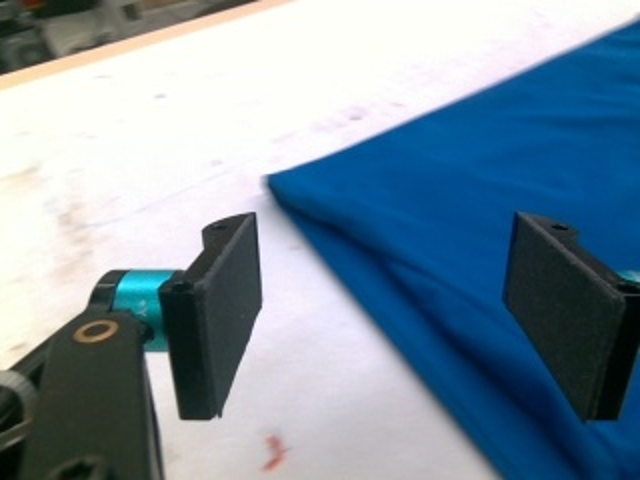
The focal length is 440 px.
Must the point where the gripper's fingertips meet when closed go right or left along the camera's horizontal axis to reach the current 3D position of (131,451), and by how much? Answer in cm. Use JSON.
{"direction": "left", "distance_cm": 3.8}

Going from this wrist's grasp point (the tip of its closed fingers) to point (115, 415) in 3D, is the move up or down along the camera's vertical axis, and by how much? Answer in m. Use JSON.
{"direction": "down", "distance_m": 0.020}

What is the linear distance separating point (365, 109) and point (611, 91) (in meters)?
0.17

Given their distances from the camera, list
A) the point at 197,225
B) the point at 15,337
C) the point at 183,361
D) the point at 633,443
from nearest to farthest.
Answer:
1. the point at 183,361
2. the point at 633,443
3. the point at 15,337
4. the point at 197,225

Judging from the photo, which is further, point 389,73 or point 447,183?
point 389,73

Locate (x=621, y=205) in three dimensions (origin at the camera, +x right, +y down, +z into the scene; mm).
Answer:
(157, -18, 215)

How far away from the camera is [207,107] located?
1.028 feet

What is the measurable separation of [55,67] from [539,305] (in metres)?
0.42

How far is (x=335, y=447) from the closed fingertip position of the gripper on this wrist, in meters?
0.08

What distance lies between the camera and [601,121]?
0.26 metres

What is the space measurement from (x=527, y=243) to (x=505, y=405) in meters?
0.09

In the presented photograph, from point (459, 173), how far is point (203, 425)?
0.18 m

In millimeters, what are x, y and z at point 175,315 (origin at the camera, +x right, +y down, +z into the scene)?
(-25, 13, 77)

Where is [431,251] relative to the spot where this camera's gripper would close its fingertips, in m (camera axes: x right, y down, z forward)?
(0.036, 0.003, 0.092)

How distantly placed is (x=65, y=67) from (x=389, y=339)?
0.36 meters

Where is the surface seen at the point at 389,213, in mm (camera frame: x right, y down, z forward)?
(36, -14, 221)

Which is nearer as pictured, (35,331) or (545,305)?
(545,305)

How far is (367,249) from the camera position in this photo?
208mm

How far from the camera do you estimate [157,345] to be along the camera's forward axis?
8.2 cm

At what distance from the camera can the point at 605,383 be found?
0.07 meters

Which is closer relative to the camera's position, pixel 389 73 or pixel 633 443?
pixel 633 443

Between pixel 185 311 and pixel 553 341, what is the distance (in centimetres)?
7.2

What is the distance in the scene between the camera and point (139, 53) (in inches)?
15.06

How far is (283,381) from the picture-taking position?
0.560ft

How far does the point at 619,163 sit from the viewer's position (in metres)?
0.24

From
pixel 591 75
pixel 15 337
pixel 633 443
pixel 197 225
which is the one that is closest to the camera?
pixel 633 443

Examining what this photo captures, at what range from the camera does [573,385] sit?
0.08m
